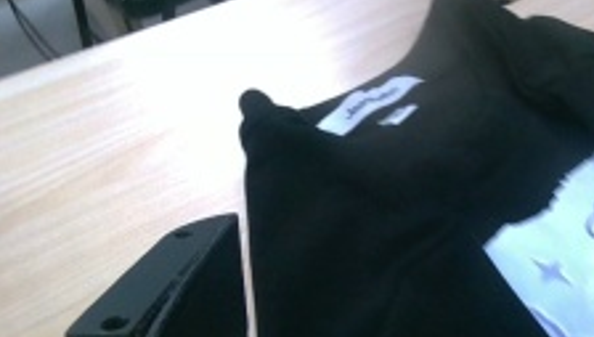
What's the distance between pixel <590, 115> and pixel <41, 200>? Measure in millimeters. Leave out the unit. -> 243
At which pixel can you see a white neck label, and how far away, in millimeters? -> <372, 104>, 267 mm
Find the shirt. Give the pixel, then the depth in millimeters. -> <425, 333>, 176 mm
